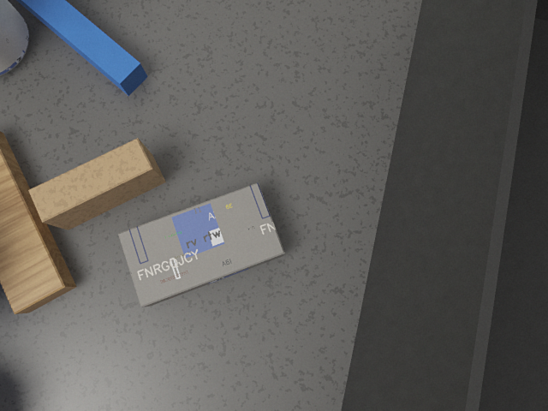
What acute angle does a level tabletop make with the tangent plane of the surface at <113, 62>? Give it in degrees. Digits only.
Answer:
0
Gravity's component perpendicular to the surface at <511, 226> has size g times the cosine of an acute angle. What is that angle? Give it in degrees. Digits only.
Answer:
0
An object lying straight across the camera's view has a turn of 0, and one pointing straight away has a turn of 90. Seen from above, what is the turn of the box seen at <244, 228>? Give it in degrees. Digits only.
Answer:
21
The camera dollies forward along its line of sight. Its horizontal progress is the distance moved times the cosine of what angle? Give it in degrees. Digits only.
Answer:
79
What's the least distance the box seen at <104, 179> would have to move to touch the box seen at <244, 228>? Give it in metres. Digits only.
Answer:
0.02
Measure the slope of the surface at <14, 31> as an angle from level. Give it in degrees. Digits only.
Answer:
90
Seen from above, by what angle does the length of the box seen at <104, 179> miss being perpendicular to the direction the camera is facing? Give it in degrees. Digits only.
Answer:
27
